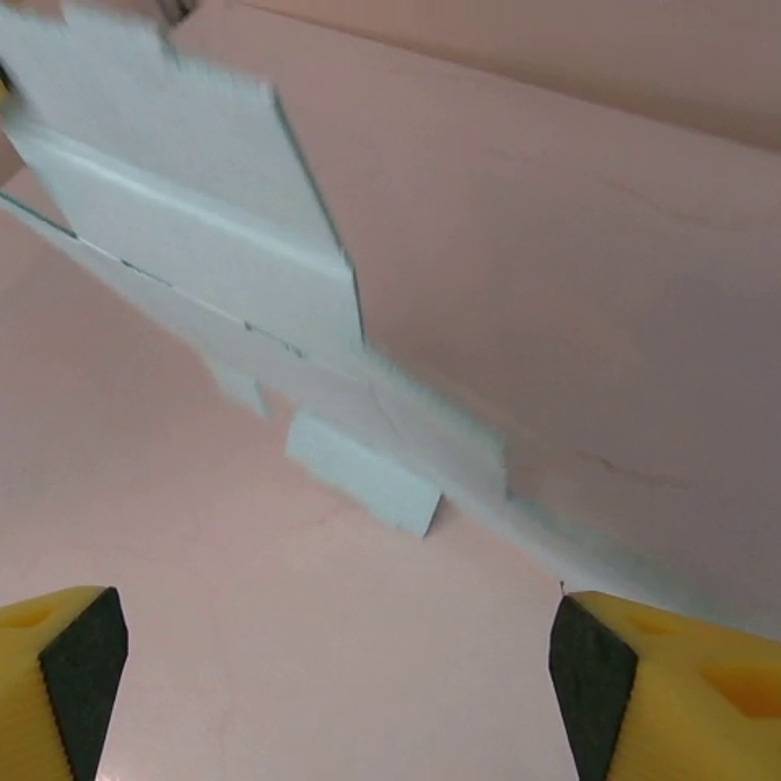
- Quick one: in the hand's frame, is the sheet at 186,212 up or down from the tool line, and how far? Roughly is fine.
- Up by 5cm.
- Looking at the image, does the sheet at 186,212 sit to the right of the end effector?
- Nope
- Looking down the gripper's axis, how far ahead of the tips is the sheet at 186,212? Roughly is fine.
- About 6cm.
